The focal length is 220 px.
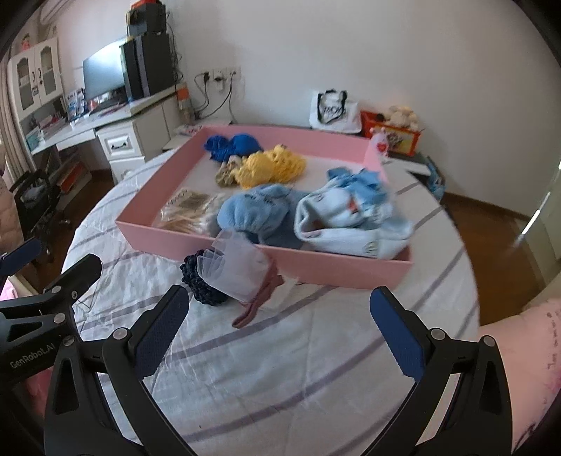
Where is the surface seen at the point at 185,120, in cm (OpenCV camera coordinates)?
(-61.3, -70.0, 122.0)

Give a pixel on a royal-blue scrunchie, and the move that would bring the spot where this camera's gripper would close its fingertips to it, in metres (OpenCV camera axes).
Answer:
[232, 146], offset (-0.067, -0.153, 0.166)

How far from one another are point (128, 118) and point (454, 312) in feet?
4.275

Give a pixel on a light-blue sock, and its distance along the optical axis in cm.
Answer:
[256, 210], 17.3 cm

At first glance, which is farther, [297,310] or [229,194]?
[229,194]

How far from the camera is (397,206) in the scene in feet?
0.490

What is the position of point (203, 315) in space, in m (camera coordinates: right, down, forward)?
(-0.065, 0.078, 0.169)

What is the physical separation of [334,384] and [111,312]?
217mm

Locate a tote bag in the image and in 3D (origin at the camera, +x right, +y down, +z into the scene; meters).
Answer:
[333,109], at (0.313, -0.655, 1.060)

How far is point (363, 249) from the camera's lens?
5.93 inches

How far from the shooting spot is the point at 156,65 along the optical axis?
840 mm

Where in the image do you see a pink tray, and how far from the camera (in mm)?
(351, 271), 170 mm

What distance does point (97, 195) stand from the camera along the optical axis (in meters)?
1.542

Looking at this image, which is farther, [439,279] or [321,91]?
[321,91]

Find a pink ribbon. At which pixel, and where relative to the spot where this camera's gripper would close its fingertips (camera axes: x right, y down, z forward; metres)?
(238,274), offset (-0.026, -0.006, 0.007)

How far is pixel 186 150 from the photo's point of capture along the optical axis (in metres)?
0.307

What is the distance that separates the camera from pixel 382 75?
95.9cm

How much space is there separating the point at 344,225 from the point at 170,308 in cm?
13.9

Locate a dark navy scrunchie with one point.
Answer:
[203, 284]

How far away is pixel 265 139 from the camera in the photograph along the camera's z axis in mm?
350

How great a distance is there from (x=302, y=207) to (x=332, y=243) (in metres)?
0.039

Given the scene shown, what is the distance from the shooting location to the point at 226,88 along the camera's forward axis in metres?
1.154

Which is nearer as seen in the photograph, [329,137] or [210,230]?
[210,230]
